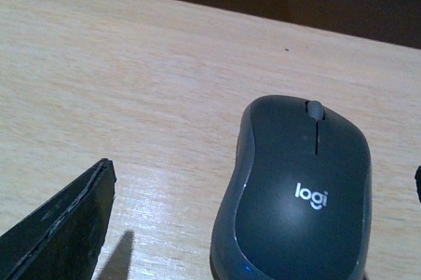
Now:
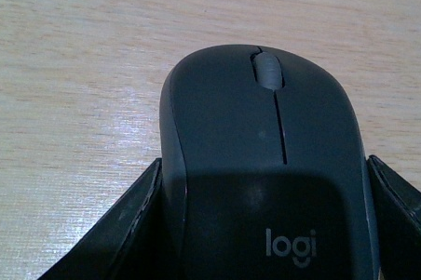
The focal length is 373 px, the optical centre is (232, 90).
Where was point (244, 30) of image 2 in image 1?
[288, 93]
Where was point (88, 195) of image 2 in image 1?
[181, 187]
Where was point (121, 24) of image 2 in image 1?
[204, 81]
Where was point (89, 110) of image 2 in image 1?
[182, 133]
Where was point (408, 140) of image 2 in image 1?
[407, 180]
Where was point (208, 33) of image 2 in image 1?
[263, 92]
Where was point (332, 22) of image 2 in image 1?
[352, 94]
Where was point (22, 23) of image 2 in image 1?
[140, 74]
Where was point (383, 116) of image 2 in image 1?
[388, 161]
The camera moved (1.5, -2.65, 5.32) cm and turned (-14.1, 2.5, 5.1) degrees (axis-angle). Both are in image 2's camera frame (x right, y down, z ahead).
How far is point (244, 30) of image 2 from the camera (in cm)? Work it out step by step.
Match in image 1: (288, 93)
Lens distortion: small
With the camera's turn undone = (288, 93) rotated by (14.1, -2.5, -5.1) degrees = (269, -5)
Shift in y = -5 - 30 = -35 px
Pixels from centre = -5 - 90 = -95 px
Depth = (focal length · move down - pixels from centre · move ahead) / shift = (373 · (-2.65) - (-95) · 5.32) / (-35) = (-988.45 - (-505.4)) / (-35) = -483.05 / (-35) = 13.8 cm
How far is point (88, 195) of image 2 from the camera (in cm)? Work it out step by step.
Match in image 1: (181, 187)
Lens distortion: small
With the camera's turn undone = (181, 187) rotated by (14.1, -2.5, -5.1) degrees = (171, 98)
Shift in y = 98 - 195 = -97 px
Pixels from centre = 98 - 90 = 8 px
Depth = (focal length · move down - pixels from centre · move ahead) / shift = (373 · (-2.65) - 8 · 5.32) / (-97) = (-988.45 - 42.56) / (-97) = -1031.01 / (-97) = 10.6 cm
